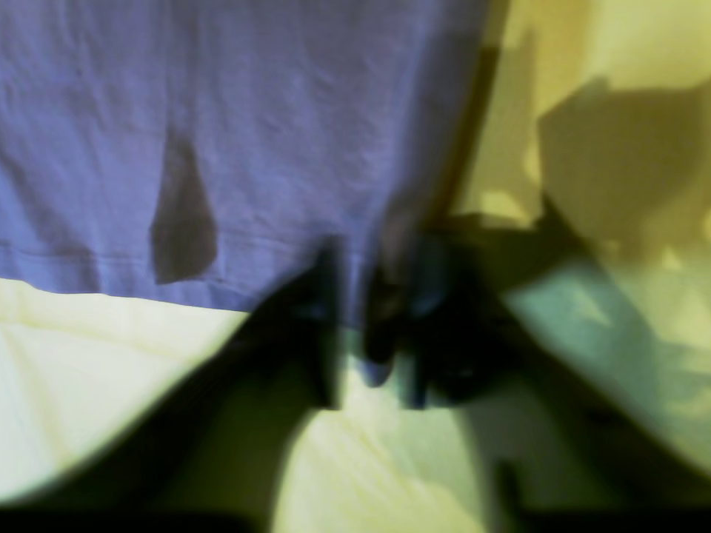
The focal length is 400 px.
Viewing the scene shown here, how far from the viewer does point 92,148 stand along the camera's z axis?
180mm

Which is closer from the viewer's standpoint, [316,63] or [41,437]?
[316,63]

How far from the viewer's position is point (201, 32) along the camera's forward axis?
5.44 inches

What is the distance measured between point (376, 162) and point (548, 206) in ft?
0.171

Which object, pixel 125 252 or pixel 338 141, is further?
pixel 125 252

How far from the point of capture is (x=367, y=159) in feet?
0.395

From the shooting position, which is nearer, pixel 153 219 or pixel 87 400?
pixel 153 219

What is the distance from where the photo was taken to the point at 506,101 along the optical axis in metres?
0.111

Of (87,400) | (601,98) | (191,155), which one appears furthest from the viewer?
(87,400)

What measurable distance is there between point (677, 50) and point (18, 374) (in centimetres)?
35.9

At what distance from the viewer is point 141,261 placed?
0.189 m

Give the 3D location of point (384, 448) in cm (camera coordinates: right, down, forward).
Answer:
(1.3, 8.0, 17.5)

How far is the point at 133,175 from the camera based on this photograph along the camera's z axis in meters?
0.176

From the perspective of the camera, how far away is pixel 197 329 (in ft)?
0.632

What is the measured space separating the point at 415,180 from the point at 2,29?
0.192m

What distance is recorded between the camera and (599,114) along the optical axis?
103mm

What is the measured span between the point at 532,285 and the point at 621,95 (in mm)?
55

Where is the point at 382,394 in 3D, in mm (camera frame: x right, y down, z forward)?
(12, 54, 170)

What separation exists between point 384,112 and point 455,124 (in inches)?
0.79

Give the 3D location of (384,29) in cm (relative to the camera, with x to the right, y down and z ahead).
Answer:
(0.8, -6.7, 11.3)

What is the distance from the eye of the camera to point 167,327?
201mm

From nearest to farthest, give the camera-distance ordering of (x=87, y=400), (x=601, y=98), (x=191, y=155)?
(x=601, y=98) → (x=191, y=155) → (x=87, y=400)

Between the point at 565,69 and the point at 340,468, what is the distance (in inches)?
7.11
